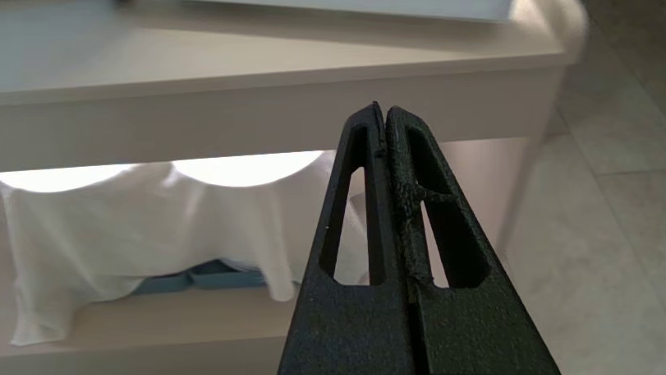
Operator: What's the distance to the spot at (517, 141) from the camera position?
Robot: 0.533 m
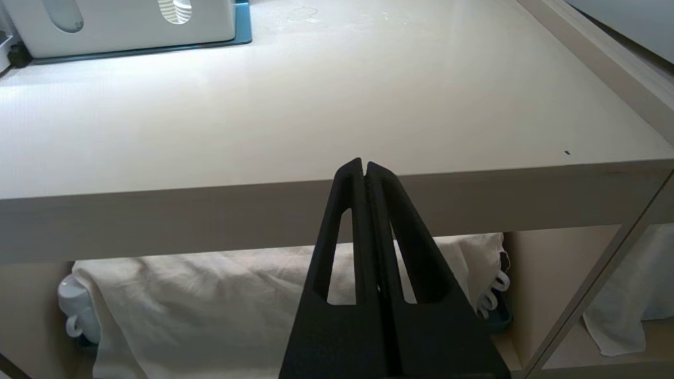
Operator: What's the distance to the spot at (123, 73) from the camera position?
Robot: 0.534 m
